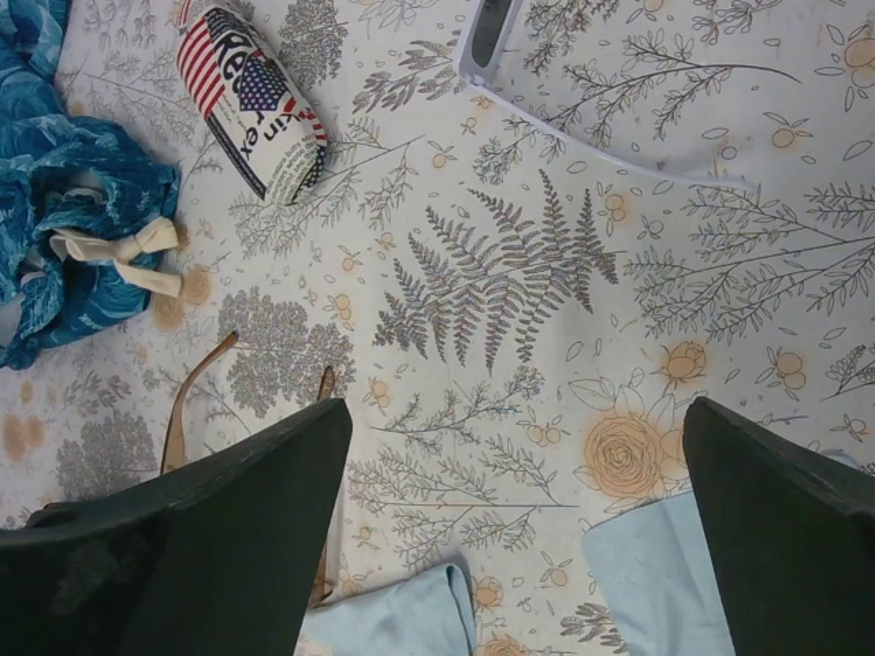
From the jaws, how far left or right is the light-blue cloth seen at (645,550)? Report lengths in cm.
About 6.4 cm right, I think.
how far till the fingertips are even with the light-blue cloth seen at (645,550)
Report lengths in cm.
2.3 cm or so.
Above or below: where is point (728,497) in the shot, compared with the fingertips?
Point (728,497) appears below the fingertips in the shot.
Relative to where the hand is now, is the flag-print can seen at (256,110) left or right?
Hmm, left.
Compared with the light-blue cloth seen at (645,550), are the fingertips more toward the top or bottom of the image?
The fingertips are nearer the top of the image than the light-blue cloth seen at (645,550).
